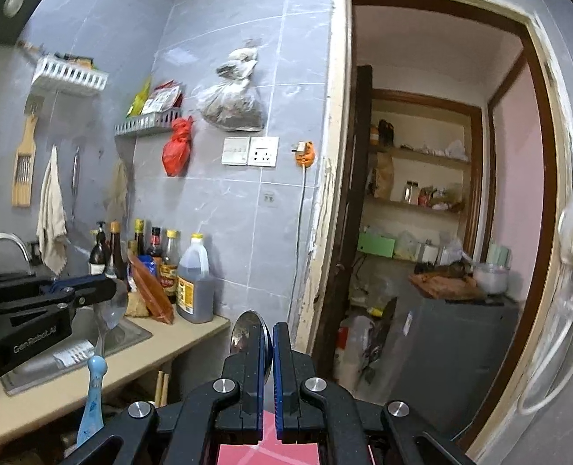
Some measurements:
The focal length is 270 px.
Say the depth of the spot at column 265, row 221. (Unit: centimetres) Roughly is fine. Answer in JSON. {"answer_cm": 73}
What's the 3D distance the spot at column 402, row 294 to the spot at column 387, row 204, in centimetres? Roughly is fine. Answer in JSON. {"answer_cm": 84}
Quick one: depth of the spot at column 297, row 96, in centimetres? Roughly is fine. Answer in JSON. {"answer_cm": 69}
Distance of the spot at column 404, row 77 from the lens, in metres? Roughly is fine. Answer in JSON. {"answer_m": 1.65}
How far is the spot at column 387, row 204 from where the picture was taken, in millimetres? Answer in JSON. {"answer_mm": 1902}
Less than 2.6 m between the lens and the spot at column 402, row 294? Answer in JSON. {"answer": true}
